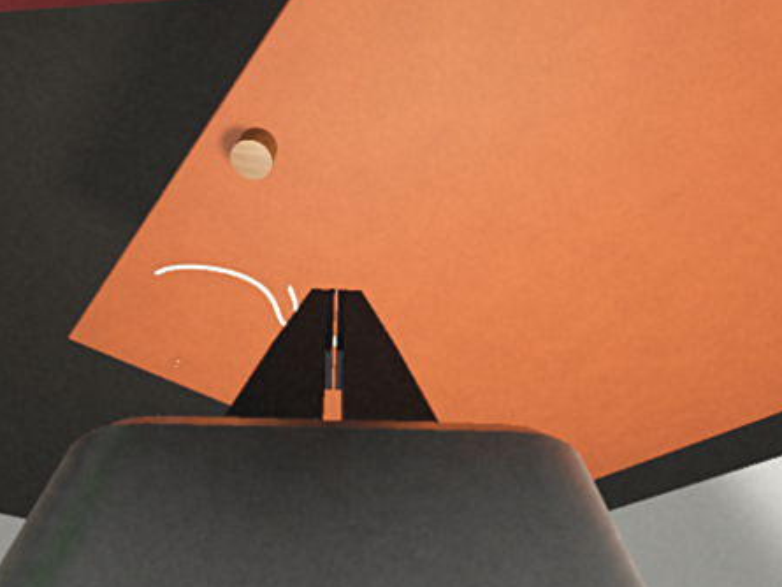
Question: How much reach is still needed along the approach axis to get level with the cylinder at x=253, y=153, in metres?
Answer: 0.269

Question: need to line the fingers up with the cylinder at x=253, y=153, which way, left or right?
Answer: left

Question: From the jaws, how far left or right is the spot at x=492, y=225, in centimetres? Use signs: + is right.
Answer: +19.1

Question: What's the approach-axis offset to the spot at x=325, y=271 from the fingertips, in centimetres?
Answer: 31.2

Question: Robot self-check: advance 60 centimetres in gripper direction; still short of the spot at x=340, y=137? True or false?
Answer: False.

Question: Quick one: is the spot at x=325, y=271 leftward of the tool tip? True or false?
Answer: True.

